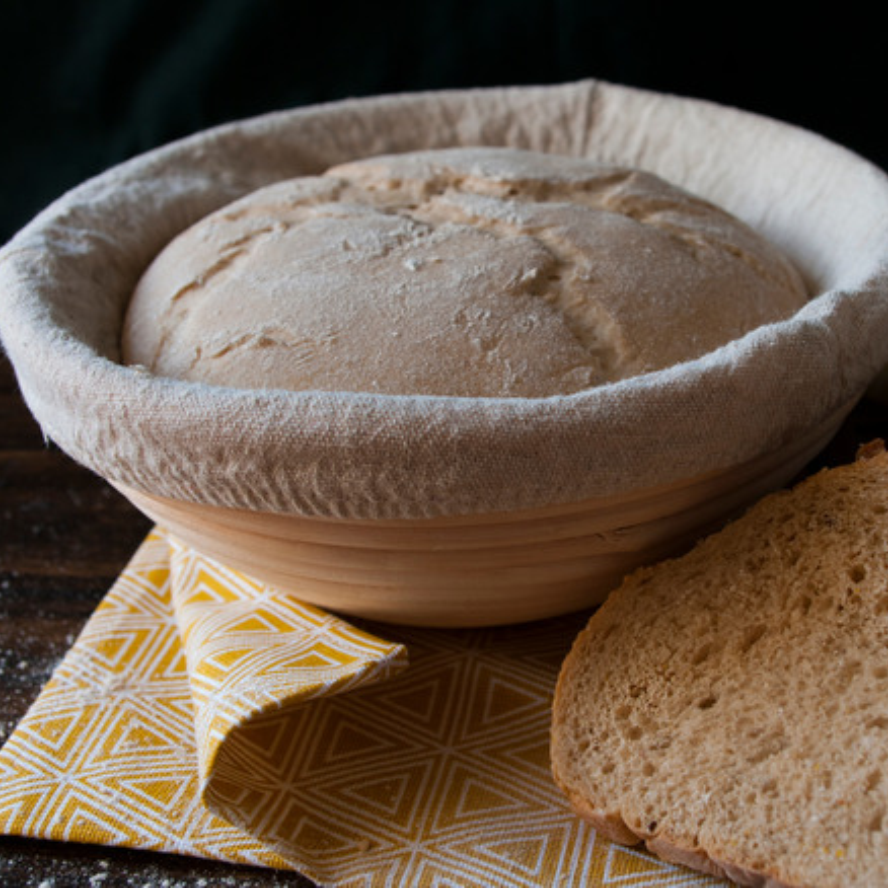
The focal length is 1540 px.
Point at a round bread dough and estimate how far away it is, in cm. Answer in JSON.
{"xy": [457, 282], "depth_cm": 37.8}
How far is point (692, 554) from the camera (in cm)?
37.2
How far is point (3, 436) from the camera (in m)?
0.53
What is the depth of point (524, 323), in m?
0.37
